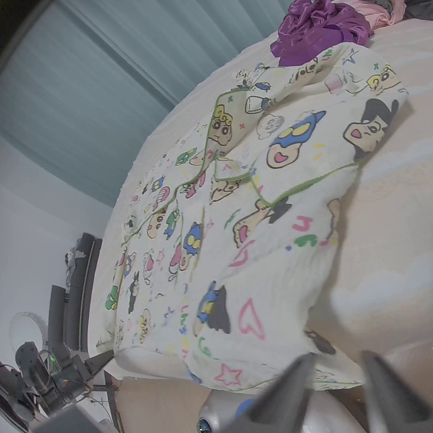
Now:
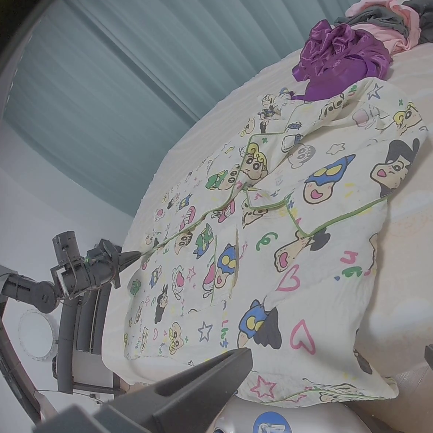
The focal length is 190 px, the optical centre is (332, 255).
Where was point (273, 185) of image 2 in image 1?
[241, 158]
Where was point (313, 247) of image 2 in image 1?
[272, 218]
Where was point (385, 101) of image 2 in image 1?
[360, 66]
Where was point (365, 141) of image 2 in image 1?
[335, 106]
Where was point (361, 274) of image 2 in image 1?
[315, 244]
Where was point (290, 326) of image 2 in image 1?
[238, 307]
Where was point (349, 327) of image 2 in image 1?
[299, 305]
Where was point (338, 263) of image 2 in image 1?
[290, 230]
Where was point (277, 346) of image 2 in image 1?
[228, 330]
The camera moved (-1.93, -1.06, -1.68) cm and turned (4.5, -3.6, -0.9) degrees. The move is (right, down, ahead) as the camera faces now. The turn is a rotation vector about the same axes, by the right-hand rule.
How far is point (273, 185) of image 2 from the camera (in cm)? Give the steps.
In image 1: (241, 158)
Lens distortion: too large to triangulate
Depth by eye ~ 22.0 cm
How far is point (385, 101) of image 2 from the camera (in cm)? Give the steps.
In image 1: (360, 66)
Lens distortion: too large to triangulate
Depth by eye ~ 17.5 cm
